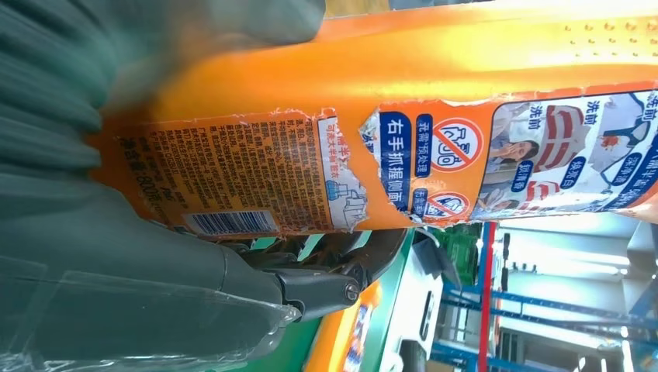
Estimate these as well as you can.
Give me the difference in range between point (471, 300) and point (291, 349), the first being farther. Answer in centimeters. Estimated 206.5 cm.
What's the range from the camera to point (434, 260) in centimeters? Roughly 99.9 cm from the viewpoint.
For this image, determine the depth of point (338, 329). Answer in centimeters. 47.3 cm from the camera.
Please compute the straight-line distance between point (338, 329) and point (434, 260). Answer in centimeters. Approximately 60.7 cm.
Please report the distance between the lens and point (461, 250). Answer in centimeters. Approximately 262.0 cm.
